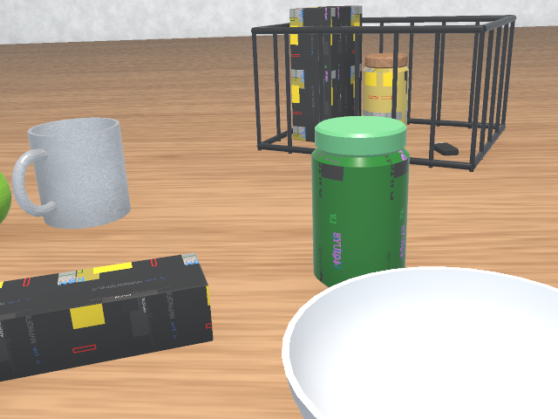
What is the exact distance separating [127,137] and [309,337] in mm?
680

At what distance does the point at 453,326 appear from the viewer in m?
0.310

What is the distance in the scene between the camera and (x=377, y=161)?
36.5cm

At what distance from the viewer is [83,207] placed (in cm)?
53.2

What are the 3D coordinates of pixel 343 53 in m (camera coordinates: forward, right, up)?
(0.786, 0.086, 0.209)

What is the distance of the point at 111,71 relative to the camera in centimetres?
173.9

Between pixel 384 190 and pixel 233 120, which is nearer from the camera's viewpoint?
pixel 384 190

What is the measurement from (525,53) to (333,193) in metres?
1.627

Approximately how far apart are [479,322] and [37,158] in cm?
38.7

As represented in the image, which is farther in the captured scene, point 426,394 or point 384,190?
point 384,190

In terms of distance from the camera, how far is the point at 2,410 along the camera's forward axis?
0.301m

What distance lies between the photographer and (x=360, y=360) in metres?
0.297

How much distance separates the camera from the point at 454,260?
1.464ft

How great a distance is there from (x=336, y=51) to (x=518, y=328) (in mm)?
547

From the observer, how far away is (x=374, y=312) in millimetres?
308

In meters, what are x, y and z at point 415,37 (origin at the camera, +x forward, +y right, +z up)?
(2.492, 0.580, 0.729)
